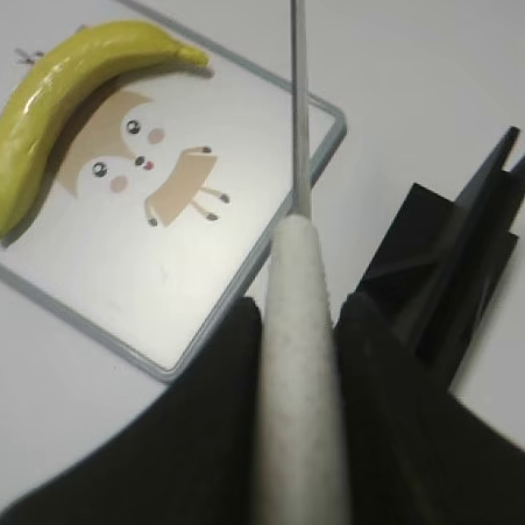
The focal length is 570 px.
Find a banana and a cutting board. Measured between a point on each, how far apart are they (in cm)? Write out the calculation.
Banana: pixel (100, 52), depth ≈ 37.2 cm
Cutting board: pixel (147, 236), depth ≈ 36.9 cm
Offset in the image plane ≈ 12.3 cm
Depth offset = 37.2 − 36.9 = 0.3 cm
Total distance = √(offset in the image plane² + depth offset²) = √(12.3² + 0.3²) = 12.3 cm
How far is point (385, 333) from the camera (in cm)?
10.1
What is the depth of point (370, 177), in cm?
39.2
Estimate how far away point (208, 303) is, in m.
0.357
